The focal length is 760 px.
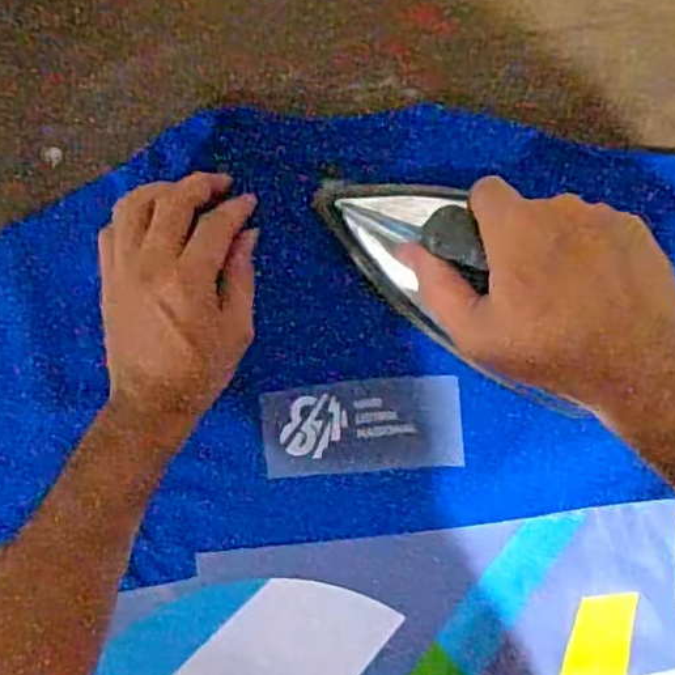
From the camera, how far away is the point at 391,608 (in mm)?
505

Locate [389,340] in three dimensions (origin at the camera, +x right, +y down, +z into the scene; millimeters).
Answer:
(33, 4, 497)

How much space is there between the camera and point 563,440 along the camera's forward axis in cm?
47.6

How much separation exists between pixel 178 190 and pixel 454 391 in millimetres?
212

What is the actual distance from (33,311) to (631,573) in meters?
0.44

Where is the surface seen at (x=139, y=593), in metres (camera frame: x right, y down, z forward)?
(-0.132, 0.171, 0.485)

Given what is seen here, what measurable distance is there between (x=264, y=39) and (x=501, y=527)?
34.8cm

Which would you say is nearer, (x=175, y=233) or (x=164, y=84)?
(x=175, y=233)

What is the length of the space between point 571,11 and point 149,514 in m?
0.41

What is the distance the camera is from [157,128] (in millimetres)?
486

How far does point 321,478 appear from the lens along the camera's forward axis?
501 mm

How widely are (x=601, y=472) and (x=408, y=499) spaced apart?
0.402 ft

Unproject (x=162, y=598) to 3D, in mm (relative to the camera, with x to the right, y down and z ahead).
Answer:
(-118, 176, 491)

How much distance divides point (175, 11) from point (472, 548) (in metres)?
0.39

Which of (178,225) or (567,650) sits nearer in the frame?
(178,225)

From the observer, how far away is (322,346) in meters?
0.50

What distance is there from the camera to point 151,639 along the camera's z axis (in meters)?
0.49

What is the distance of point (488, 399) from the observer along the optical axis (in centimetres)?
49.1

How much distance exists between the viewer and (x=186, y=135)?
48.6cm

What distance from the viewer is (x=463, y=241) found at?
1.261ft

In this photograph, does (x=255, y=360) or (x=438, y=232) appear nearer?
(x=438, y=232)
